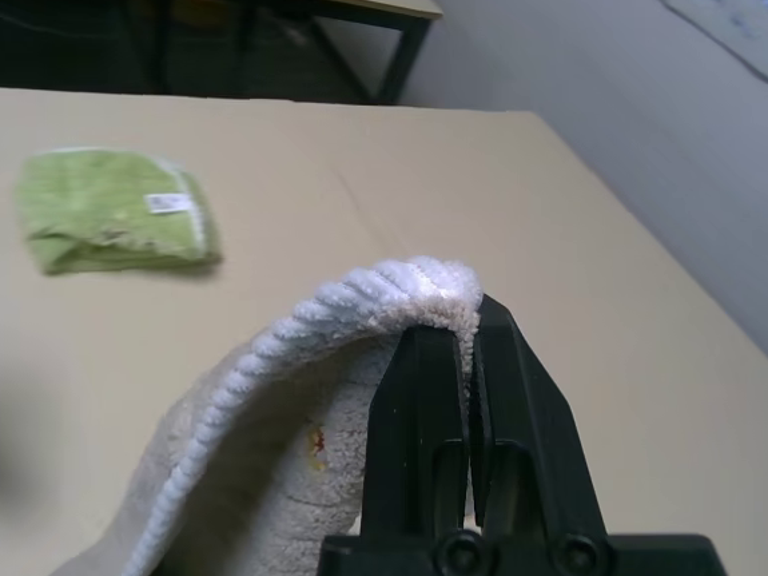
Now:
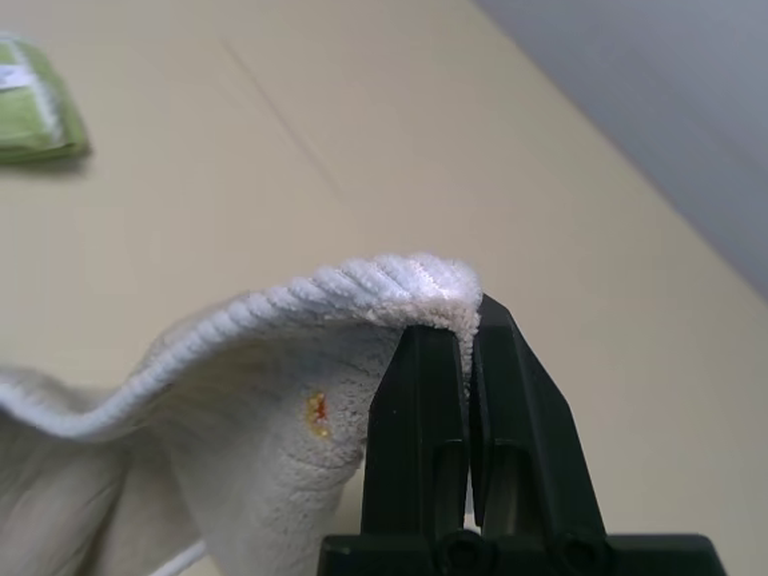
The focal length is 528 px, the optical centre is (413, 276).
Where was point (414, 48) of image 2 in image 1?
[496, 170]
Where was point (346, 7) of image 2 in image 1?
[438, 133]
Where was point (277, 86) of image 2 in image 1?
[375, 205]
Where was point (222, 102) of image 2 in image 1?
[329, 219]
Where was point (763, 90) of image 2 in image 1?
out of view
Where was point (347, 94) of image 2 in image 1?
[434, 212]
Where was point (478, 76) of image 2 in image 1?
[553, 196]
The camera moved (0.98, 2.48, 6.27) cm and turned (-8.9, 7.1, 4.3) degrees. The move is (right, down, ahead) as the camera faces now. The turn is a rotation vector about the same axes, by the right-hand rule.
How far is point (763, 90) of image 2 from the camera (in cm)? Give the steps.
Same point in image 1: out of view, so can't triangulate
Depth by eye ≈ 84.0 cm
